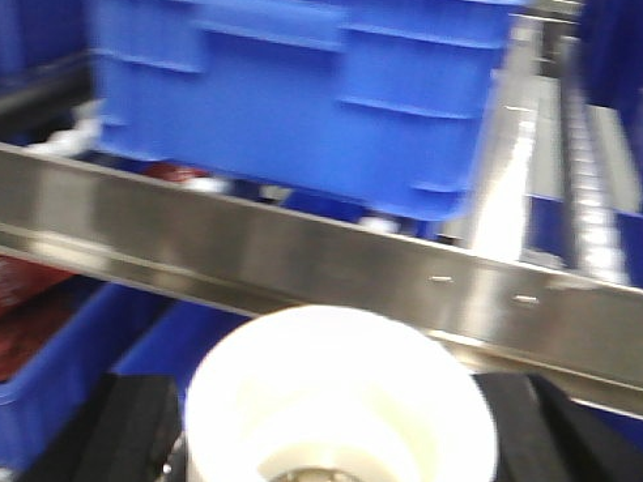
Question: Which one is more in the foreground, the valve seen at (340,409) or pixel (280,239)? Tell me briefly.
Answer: The valve seen at (340,409).

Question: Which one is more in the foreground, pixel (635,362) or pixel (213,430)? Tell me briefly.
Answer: Pixel (213,430).

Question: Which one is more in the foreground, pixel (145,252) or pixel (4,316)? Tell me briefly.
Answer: Pixel (145,252).

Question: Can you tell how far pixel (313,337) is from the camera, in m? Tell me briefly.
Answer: Somewhere near 0.109 m.

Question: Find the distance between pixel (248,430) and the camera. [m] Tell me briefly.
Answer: Close to 0.098 m.

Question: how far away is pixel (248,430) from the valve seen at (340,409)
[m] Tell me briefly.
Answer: Somewhere around 0.016 m.

